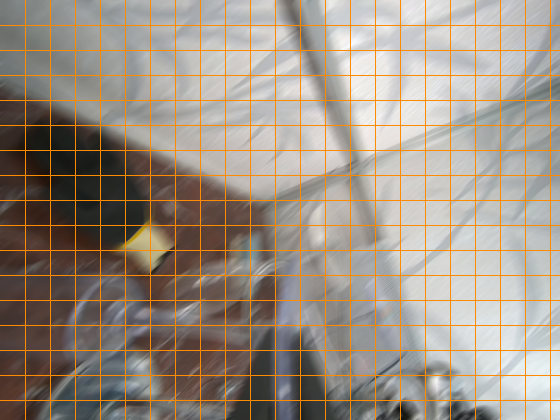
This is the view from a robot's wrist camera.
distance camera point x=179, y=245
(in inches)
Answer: 19.1 inches.
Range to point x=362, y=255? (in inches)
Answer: 27.0 inches.
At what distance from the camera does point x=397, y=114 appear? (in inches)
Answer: 25.0 inches.
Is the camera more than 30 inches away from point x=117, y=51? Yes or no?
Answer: No.
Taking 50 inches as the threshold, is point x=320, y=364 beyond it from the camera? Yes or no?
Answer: No.
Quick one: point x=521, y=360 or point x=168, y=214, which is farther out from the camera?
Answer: Point x=521, y=360.
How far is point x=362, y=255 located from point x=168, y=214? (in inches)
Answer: 20.7 inches.
